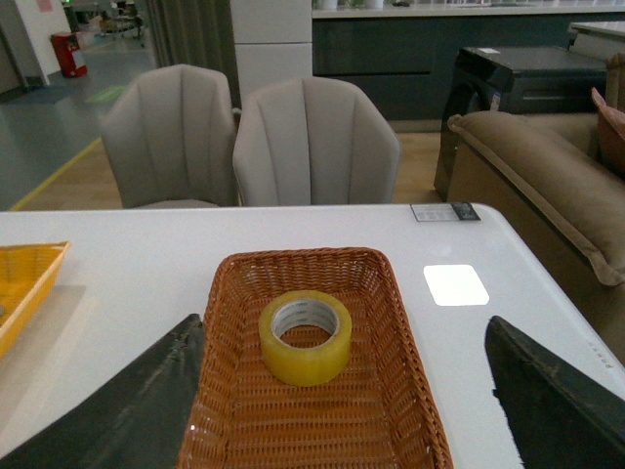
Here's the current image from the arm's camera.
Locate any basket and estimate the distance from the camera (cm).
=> 230,392, 43 centimetres
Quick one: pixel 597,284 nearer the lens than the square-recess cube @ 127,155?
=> No square-recess cube in view, so I can't say.
